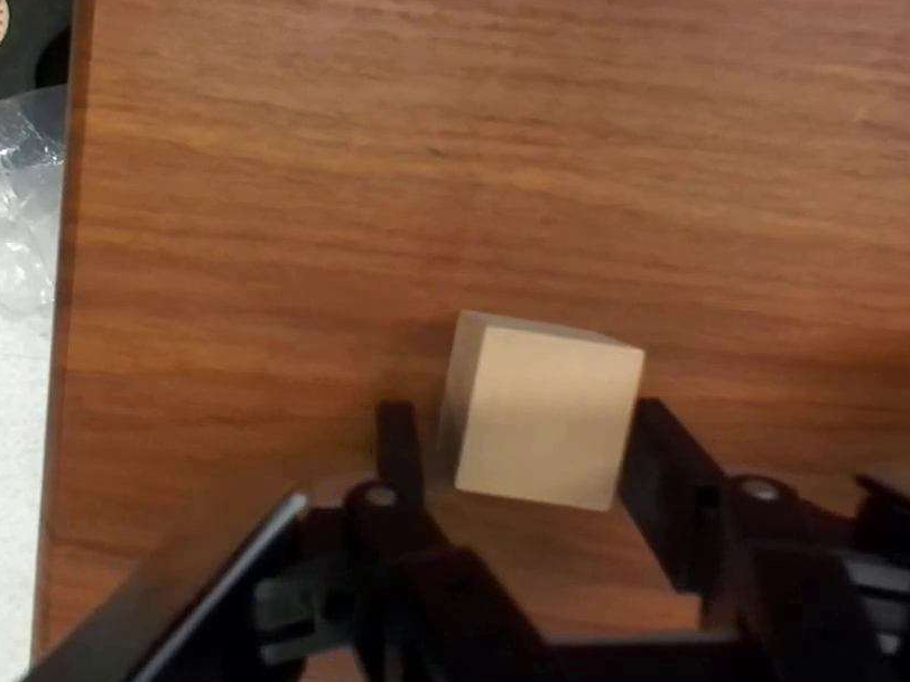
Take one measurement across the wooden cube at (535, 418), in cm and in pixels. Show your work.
Actual size ≈ 3.3 cm
Opposite edges: (521, 500), (553, 324)
Size in pixels = √((553 - 521)² + (500 - 324)²) = 179 px
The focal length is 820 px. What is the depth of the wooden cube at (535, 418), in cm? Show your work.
Distance = focal length · actual size / size in pixels = 820 · 3.3 / 179 = 15.1 cm
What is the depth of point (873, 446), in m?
0.181
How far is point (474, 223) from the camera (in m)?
0.171
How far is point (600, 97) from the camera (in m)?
0.168
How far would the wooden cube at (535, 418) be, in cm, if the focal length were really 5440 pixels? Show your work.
Distance = focal length · actual size / size in pixels = 5440 · 3.3 / 179 = 100.3 cm
